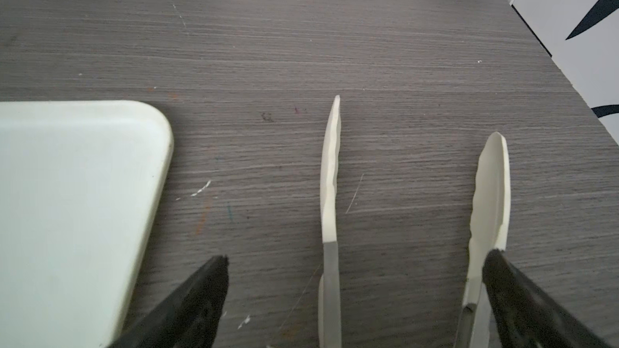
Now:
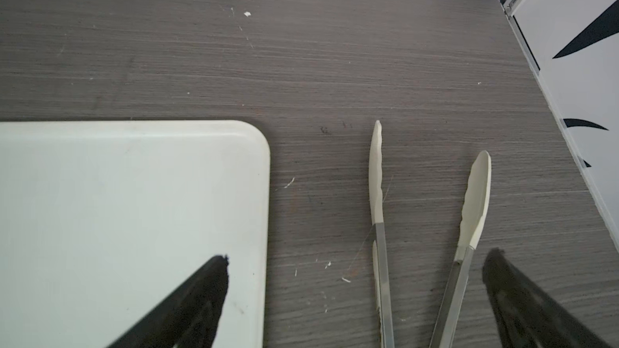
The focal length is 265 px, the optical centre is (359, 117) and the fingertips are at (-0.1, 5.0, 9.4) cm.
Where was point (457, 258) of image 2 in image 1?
[468, 300]
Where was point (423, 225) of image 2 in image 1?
[410, 248]
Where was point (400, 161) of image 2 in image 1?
[375, 155]
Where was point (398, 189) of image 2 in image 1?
[371, 194]
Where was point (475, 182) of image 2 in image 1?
[487, 176]
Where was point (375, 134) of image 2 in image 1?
[332, 111]
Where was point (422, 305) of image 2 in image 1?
out of view
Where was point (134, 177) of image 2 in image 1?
out of view
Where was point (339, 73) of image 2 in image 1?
[295, 52]
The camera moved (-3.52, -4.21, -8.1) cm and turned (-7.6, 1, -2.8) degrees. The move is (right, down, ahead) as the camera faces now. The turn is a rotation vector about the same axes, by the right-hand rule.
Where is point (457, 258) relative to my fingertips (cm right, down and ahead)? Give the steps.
Match in image 1: (468, 300)
Lens distortion: small
Without the rotation = (468, 300) rotated by (7.6, -1, 2.8) degrees = (447, 256)
Disparity in x = 447 - 457 = -10 px
Pixels from centre = 447 - 359 = 88 px
Depth = (focal length * move right - pixels from centre * move ahead) / disparity = (265 * (-3.52) - 88 * (-8.1)) / (-10) = (-932.8 - (-712.8)) / (-10) = -220 / (-10) = 22.0 cm
Right of the camera ~ 8.2 cm
Down from the camera ~ 11.0 cm
From the fingertips = (right, down, depth) - fingertips = (8.2, 11.0, 22.0) - (-0.1, 5.0, 9.4) = (8.3, 6.0, 12.6) cm
Between the fingers? no
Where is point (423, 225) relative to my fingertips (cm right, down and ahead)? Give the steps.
Match in image 1: (410, 248)
Lens distortion: small
Without the rotation = (410, 248) rotated by (7.6, -1, 2.8) degrees = (397, 208)
Disparity in x = 397 - 423 = -26 px
Pixels from centre = 397 - 359 = 38 px
Depth = (focal length * move right - pixels from centre * move ahead) / disparity = (265 * (-3.52) - 38 * (-8.1)) / (-26) = (-932.8 - (-307.8)) / (-26) = -625 / (-26) = 24.0 cm
Right of the camera ~ 5.9 cm
Down from the camera ~ 9.2 cm
From the fingertips = (right, down, depth) - fingertips = (5.9, 9.2, 24.0) - (-0.1, 5.0, 9.4) = (6.0, 4.2, 14.6) cm
Between the fingers? no
